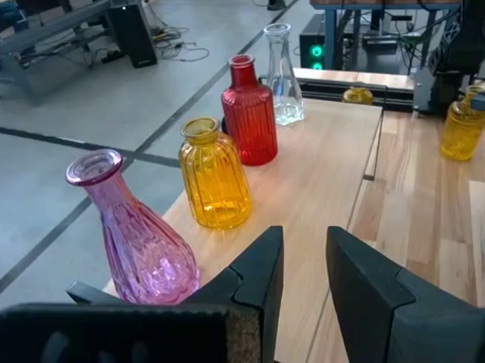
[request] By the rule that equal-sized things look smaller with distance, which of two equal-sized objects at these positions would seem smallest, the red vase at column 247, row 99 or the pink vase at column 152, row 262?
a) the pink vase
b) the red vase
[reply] b) the red vase
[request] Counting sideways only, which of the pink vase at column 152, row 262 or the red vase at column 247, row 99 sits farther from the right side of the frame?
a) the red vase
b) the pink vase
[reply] b) the pink vase
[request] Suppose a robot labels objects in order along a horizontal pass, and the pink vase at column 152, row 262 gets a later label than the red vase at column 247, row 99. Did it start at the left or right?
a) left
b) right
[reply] b) right
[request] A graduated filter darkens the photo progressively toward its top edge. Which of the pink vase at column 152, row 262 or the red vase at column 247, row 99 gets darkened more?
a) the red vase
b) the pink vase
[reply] a) the red vase
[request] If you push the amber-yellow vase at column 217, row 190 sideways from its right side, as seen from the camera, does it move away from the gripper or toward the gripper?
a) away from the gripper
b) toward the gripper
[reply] a) away from the gripper
